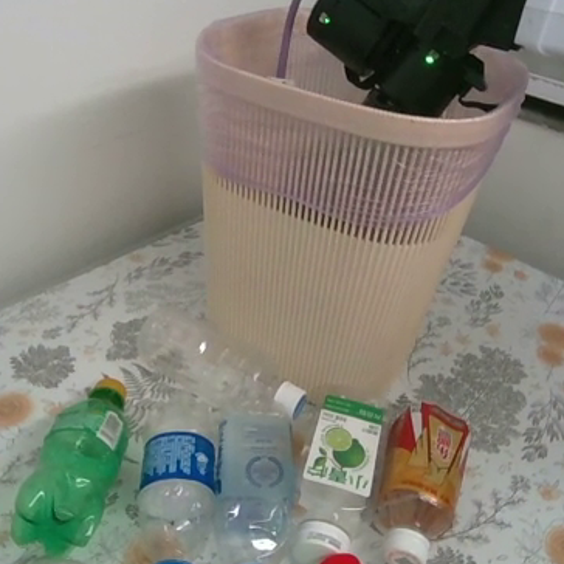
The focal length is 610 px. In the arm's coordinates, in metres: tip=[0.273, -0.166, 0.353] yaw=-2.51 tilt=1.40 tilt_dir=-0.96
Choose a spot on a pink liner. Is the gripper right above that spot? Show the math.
Pink liner: pixel (354, 149)
Spot straight below the gripper: below the image
Gap right in the image ≈ 0.060 m
Gap up in the image ≈ 0.327 m
Image right, in the arm's axes = (cos(yaw), sin(yaw)) = (cos(-2.51), sin(-2.51)) = (-0.807, -0.590)
Image up, in the arm's axes = (-sin(yaw), cos(yaw)) = (0.590, -0.807)
Move = gap right × image right + gap up × image up = 0.060 × (-0.807, -0.590) + 0.327 × (0.590, -0.807) = (0.145, -0.299) m
New position = tip + move = (0.273, -0.166) + (0.145, -0.299) = (0.418, -0.465) m
Length of the move = √(0.145² + (-0.299)²) = 0.332 m
Lined up (within 0.02 m)? 0.332 ≥ 0.02, so no
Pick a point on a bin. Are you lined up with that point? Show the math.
Bin: pixel (307, 296)
Spot straight below the gripper: below the image
Gap right in the image ≈ 0.044 m
Gap up in the image ≈ 0.342 m
Image right, in the arm's axes = (cos(yaw), sin(yaw)) = (cos(-2.51), sin(-2.51)) = (-0.807, -0.590)
Image up, in the arm's axes = (-sin(yaw), cos(yaw)) = (0.590, -0.807)
Move = gap right × image right + gap up × image up = 0.044 × (-0.807, -0.590) + 0.342 × (0.590, -0.807) = (0.166, -0.302) m
New position = tip + move = (0.273, -0.166) + (0.166, -0.302) = (0.439, -0.468) m
Length of the move = √(0.166² + (-0.302)²) = 0.345 m
Lined up (within 0.02 m)? 0.345 ≥ 0.02, so no
